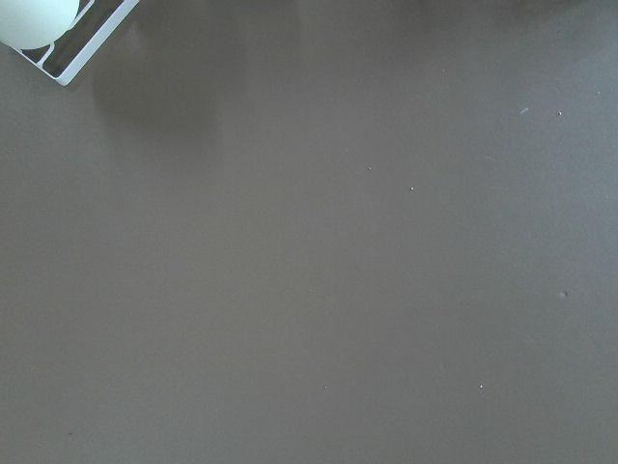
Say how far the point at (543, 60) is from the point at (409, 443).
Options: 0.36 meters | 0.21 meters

0.36 meters

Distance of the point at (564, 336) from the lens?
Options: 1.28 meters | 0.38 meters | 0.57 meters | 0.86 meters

0.38 meters

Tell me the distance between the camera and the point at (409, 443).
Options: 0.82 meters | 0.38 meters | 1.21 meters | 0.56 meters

0.38 meters

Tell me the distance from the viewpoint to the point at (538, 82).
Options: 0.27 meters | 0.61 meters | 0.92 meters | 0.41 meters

0.41 meters

